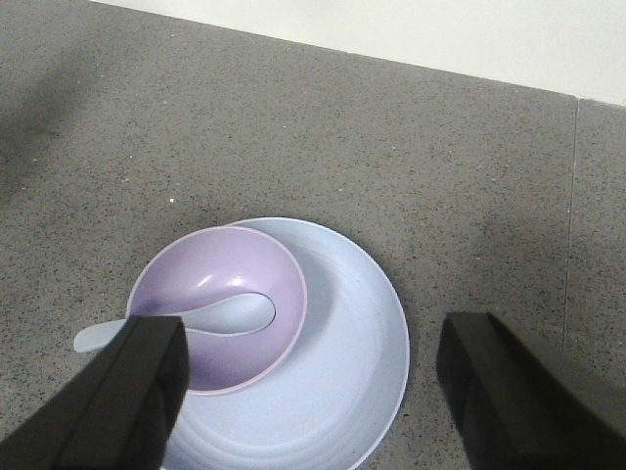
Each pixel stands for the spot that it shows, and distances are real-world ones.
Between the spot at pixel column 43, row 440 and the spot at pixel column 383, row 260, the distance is 381 mm.
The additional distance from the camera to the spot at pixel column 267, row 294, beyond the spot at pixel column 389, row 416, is 67 mm.
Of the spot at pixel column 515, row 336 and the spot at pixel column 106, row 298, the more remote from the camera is the spot at pixel column 106, row 298.
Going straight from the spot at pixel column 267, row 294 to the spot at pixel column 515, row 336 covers 323 mm.
